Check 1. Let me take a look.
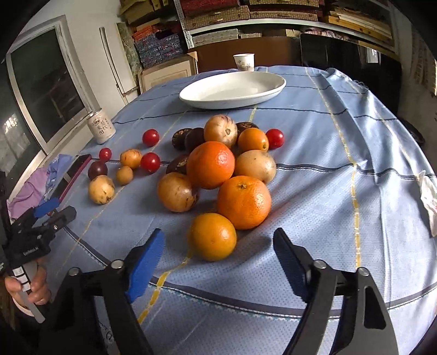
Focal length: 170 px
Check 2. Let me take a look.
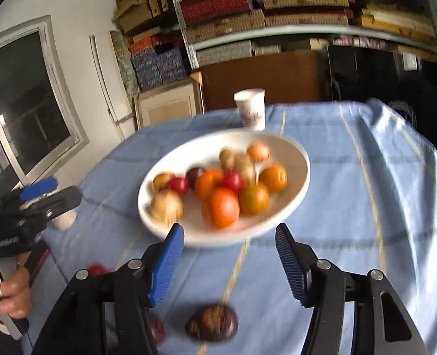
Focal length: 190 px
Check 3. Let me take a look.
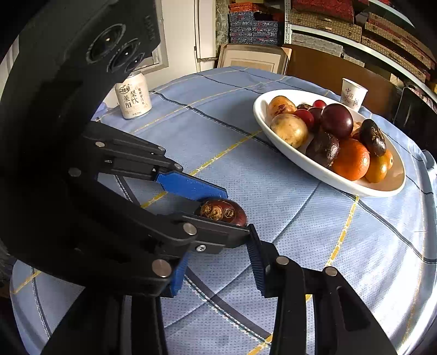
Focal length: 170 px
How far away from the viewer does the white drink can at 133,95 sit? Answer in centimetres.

24.8

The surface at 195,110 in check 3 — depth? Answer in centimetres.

27.9

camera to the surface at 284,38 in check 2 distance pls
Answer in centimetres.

96.6

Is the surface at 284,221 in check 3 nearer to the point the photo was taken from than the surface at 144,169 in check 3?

no

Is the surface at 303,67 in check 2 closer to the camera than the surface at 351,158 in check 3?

no

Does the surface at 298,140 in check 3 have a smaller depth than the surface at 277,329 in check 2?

no

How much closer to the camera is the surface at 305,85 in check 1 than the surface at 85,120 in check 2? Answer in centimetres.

77.4

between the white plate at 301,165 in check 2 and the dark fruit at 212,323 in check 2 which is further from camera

white plate

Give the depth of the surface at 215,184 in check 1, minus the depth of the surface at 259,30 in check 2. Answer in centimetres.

-76.6

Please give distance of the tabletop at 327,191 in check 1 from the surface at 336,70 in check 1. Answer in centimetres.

62.7

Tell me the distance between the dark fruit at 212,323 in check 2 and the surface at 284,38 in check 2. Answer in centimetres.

140.2

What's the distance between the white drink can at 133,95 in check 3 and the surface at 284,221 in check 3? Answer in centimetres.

31.3

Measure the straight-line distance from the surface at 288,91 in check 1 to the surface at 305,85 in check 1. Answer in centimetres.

9.5

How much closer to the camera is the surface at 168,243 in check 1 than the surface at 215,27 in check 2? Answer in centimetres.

82.7

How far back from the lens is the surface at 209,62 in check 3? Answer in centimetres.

125.4

